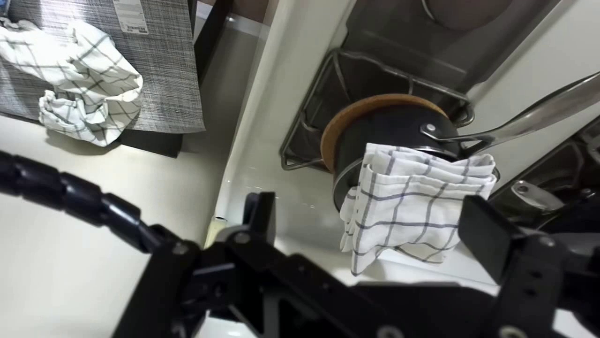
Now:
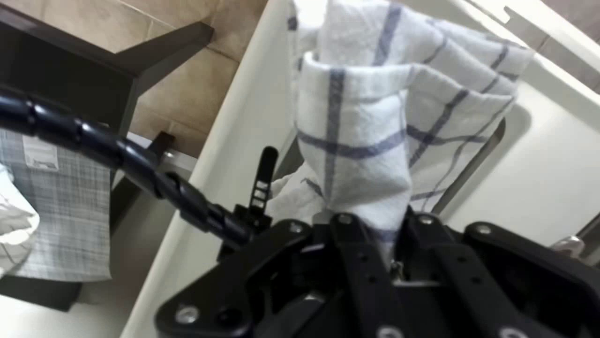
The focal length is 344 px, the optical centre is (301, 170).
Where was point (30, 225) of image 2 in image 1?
[137, 85]
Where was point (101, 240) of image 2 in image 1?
[193, 97]
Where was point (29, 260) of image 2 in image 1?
[140, 116]
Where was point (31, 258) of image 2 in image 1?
[141, 115]
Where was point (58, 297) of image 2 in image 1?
[167, 147]
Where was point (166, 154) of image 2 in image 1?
[227, 19]
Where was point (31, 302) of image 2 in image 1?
[148, 150]
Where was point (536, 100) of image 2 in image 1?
out of view
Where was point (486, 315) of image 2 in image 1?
on the gripper
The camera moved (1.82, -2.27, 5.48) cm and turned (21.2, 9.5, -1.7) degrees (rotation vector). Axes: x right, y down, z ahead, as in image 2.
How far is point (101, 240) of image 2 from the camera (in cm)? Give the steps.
Match in image 1: (193, 97)
Lens distortion: small
Corrected for the turn = (193, 97) rotated by (-21.2, -9.5, 1.7) degrees = (128, 221)
Shift in x = 128 − 101 = 27 px
Pixels from centre = 128 − 301 = -173 px
Depth = (focal length × move right − pixels from centre × move ahead) / shift = (344 × 1.82 − (-173) × 5.48) / 27 = (626.08 − (-948.04)) / 27 = 1574.12 / 27 = 58.3 cm
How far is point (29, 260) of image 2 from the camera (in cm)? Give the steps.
Match in image 1: (140, 116)
Lens distortion: small
Corrected for the turn = (140, 116) rotated by (-21.2, -9.5, 1.7) degrees = (62, 240)
Shift in x = 62 − 29 = 33 px
Pixels from centre = 62 − 301 = -239 px
Depth = (focal length × move right − pixels from centre × move ahead) / shift = (344 × 1.82 − (-239) × 5.48) / 33 = (626.08 − (-1309.72)) / 33 = 1935.8 / 33 = 58.7 cm
